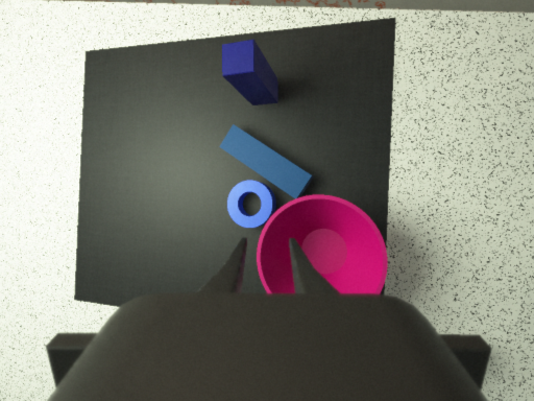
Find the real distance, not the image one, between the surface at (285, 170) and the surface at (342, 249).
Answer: 11.9 centimetres
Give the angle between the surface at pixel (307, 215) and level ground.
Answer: 59°
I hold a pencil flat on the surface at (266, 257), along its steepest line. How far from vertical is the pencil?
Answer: 28°
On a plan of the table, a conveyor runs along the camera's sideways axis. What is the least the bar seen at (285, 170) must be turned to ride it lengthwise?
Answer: 34°
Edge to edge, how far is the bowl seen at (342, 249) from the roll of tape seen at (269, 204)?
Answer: 3.3 centimetres
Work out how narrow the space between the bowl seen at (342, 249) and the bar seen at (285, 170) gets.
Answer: 2.6 centimetres
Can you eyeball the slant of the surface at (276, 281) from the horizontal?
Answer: 61°
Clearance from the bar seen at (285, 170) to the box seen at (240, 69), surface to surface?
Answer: 3.5 centimetres
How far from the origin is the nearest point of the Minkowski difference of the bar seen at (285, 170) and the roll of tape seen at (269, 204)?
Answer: 0.8 centimetres
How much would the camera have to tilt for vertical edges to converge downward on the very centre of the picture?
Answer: 16°
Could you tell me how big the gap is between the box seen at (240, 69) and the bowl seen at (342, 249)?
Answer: 13.2 centimetres
